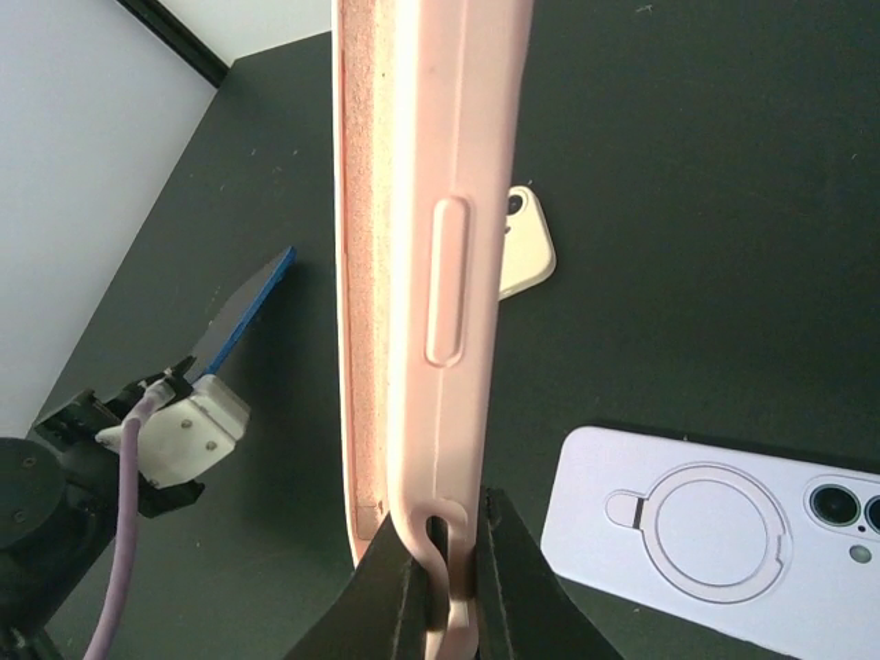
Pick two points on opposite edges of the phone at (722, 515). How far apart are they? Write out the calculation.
True size ≈ 7.4 cm
Opposite edges: (704, 624), (734, 452)
Apparent size = √((734 − 704)² + (624 − 452)²) = 175 px
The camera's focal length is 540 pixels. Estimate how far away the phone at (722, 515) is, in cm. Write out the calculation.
Distance from the camera = focal length × true size ÷ apparent size = 540 × 7.4 ÷ 175 = 22.8 cm
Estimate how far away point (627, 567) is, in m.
0.246
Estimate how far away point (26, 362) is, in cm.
70.8
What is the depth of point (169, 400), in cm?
32.1
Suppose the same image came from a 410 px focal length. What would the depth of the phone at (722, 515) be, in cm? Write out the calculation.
Distance from the camera = focal length × true size ÷ apparent size = 410 × 7.4 ÷ 175 = 17.3 cm
